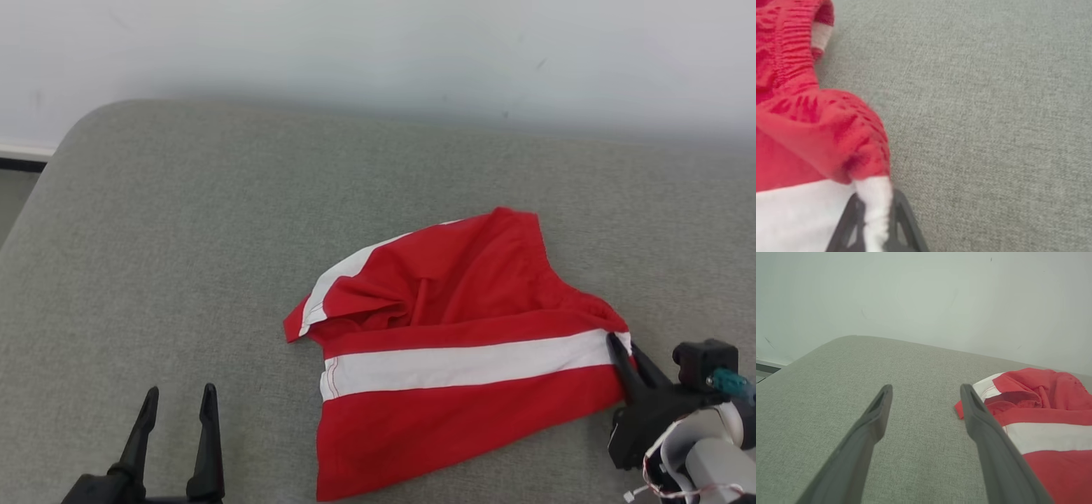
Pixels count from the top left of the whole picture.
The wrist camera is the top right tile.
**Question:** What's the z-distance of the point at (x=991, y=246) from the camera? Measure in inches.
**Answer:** 4.9

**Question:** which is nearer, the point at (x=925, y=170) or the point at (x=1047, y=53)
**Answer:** point at (x=925, y=170)

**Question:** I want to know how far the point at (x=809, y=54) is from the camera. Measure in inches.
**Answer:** 6.7

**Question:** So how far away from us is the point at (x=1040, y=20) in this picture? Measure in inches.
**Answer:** 9.8

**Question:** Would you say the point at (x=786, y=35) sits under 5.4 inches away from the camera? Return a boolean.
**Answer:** false

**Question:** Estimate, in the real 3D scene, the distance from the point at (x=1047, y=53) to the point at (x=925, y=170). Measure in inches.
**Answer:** 4.4

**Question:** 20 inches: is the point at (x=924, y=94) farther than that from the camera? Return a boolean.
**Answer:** false

